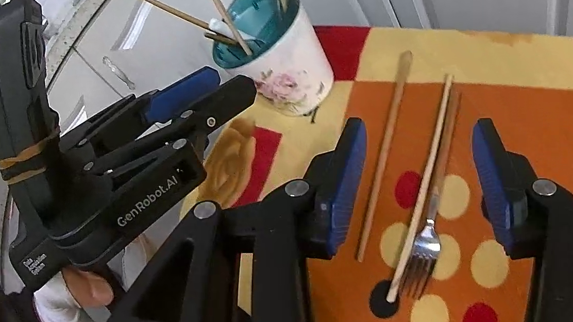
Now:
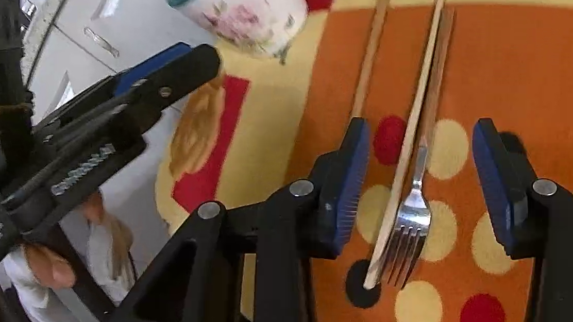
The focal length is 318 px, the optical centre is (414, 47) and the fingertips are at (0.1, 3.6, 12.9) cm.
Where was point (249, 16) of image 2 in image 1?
[290, 82]
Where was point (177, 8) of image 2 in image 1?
[225, 68]
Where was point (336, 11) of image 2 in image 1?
[360, 82]
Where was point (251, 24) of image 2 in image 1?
[290, 89]
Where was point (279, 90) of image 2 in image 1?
[310, 145]
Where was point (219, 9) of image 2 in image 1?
[266, 75]
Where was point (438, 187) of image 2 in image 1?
[446, 224]
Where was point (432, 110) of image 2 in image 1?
[442, 167]
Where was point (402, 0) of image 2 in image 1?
[417, 78]
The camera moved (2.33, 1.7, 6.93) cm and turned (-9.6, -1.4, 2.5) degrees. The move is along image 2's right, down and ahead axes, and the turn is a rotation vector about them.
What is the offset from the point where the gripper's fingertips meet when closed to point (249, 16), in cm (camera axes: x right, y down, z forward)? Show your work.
In image 1: (290, 82)
Lens distortion: too large to triangulate
Depth by eye ≈ 25.6 cm
Right of the camera ≈ -14.8 cm
Down from the camera ≈ -2.8 cm
From the fingertips = (right, down, depth) − fingertips = (-14.8, -2.8, 25.6) − (0.1, 3.6, 12.9) = (-14.9, -6.4, 12.7) cm
Between the fingers? no
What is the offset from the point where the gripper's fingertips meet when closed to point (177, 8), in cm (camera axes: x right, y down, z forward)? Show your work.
In image 1: (225, 68)
Lens distortion: too large to triangulate
Depth by eye ≈ 22.0 cm
Right of the camera ≈ -20.7 cm
Down from the camera ≈ -3.4 cm
From the fingertips = (right, down, depth) − fingertips = (-20.7, -3.4, 22.0) − (0.1, 3.6, 12.9) = (-20.8, -7.0, 9.1) cm
Between the fingers? no
